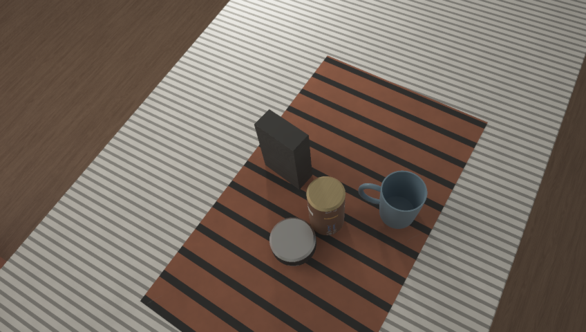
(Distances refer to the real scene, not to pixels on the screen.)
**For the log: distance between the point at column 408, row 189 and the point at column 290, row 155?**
~23 centimetres.

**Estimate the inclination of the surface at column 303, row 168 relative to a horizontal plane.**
~90°.

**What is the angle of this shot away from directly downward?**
~29°.

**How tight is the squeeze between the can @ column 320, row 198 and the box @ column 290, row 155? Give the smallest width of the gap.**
~5 centimetres.

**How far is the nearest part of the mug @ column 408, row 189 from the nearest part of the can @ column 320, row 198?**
~4 centimetres.

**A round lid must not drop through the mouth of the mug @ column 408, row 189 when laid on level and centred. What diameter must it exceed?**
~7 centimetres.

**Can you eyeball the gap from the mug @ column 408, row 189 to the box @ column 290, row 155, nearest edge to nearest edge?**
~10 centimetres.

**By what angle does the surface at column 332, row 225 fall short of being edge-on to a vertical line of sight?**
~0°.

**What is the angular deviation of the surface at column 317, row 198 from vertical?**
~90°.

